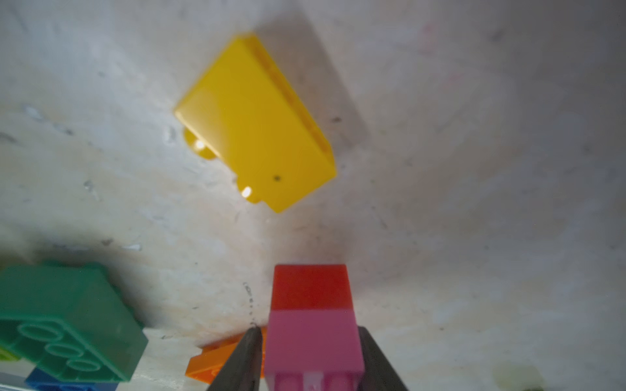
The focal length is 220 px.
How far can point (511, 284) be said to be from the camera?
0.375 ft

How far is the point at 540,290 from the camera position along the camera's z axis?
11.8 cm

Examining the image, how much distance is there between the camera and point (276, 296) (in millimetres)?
87

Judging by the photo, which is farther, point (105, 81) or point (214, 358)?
point (214, 358)

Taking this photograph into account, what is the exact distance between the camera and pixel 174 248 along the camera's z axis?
0.301ft

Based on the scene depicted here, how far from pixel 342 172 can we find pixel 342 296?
4.7 cm

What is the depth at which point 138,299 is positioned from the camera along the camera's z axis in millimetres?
114

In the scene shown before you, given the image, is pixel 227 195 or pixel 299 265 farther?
pixel 299 265

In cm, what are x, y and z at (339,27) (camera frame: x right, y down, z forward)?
(0.7, -3.8, 4.9)

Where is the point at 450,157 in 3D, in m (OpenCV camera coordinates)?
(0.045, -0.015, 0.070)

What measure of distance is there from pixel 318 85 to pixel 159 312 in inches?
5.39

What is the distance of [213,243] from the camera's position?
9.1cm

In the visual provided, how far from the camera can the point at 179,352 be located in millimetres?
157

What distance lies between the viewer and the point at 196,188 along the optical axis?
74 mm

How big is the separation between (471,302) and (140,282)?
17.5cm

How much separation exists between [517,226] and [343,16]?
98 millimetres

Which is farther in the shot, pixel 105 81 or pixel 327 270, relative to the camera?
pixel 327 270

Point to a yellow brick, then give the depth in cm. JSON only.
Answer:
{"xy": [254, 125], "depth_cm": 4.9}
